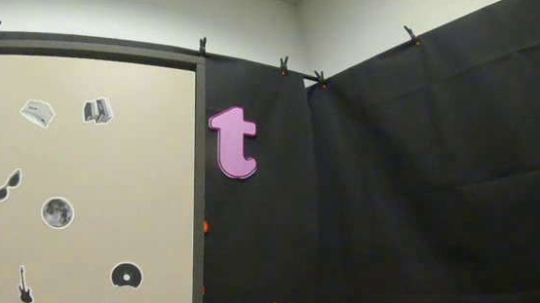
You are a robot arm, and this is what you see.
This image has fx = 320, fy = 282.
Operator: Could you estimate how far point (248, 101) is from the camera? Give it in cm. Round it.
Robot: 127
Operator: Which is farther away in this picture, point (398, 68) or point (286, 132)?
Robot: point (286, 132)
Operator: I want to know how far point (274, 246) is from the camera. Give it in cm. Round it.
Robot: 117
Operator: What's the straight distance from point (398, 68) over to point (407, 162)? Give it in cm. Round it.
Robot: 40
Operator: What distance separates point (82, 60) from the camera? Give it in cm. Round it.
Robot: 41
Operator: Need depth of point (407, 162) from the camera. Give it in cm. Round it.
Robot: 103
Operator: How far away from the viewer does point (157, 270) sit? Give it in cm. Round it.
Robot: 40
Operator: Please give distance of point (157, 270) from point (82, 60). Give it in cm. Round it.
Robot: 39
